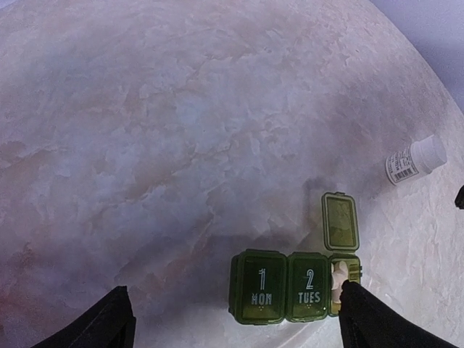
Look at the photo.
[request] Which half of a mirrored copy of this photo contains the small white bottle at <408, 164>, right or left?
[reply] Left.
[request] If you had to point to where the lid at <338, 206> is, would you point left or right of centre?
[reply] Right.
[request] Scanning the camera image from right to left, does the lid show up later than the gripper?
[reply] No.
[request] Which side of the gripper, left or right, faces toward the small white bottle at <408, 164> in the camera image?
[reply] Right.
